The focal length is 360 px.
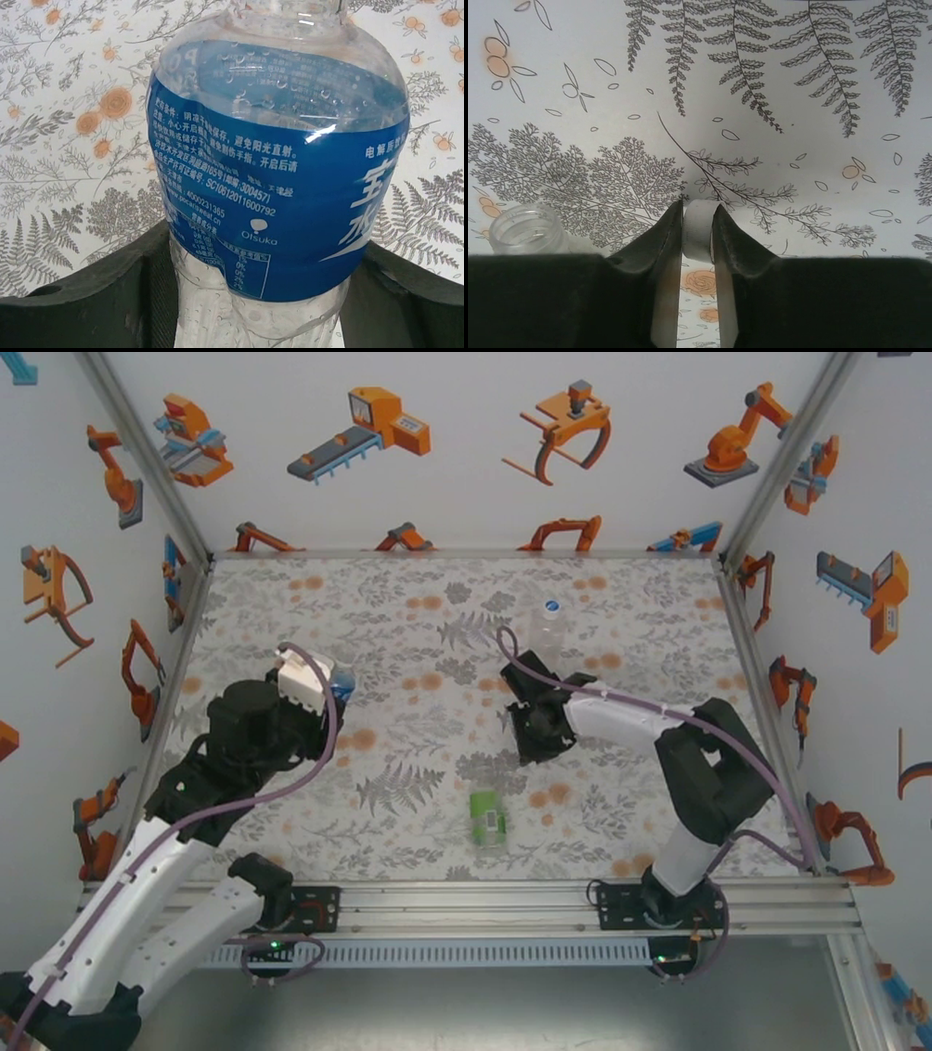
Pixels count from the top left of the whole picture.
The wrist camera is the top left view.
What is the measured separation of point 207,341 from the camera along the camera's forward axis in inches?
4.79

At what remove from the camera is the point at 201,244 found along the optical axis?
94 mm

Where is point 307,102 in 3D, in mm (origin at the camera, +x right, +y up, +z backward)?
(15, 15, -73)

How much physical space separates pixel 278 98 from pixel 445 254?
0.316m

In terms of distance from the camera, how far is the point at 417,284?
7.5cm

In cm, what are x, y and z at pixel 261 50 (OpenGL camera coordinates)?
(0.7, 2.8, -8.2)

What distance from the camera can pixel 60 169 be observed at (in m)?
0.431

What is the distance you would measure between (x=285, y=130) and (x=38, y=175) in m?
0.436

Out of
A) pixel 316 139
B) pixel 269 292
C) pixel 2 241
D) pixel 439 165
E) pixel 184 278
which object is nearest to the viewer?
pixel 316 139

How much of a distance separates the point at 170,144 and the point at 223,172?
0.048 feet

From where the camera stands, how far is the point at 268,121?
0.071m

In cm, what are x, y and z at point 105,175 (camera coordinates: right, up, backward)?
(-14.1, -0.1, -41.5)

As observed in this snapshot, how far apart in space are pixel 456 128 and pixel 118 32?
397 mm

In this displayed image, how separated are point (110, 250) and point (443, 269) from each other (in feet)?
1.081

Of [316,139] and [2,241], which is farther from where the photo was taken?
[2,241]

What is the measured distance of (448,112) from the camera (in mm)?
341

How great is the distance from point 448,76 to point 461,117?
0.044 m

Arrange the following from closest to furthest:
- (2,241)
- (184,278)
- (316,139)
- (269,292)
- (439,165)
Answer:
1. (316,139)
2. (269,292)
3. (184,278)
4. (439,165)
5. (2,241)

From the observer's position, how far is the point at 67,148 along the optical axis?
0.435m

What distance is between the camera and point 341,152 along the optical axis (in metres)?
0.071

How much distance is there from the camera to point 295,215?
0.077 meters

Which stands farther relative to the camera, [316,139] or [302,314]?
[302,314]

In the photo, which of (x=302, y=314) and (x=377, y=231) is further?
(x=377, y=231)
